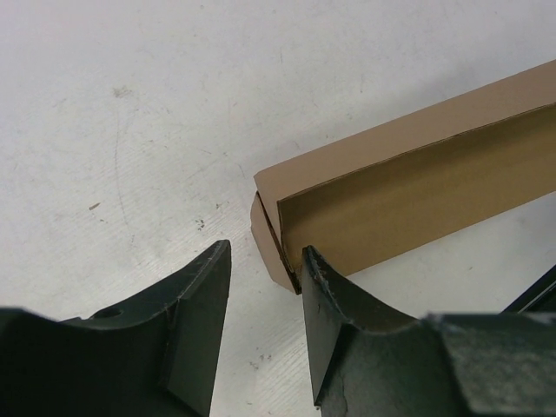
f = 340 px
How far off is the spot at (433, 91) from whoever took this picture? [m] 0.409 m
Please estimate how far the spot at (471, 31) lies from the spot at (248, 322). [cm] 44.7 cm
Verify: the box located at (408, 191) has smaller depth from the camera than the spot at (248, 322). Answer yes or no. Yes
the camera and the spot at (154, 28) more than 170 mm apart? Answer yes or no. Yes
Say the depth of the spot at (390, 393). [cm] 4.2 cm
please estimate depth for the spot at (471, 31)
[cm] 42.8 cm
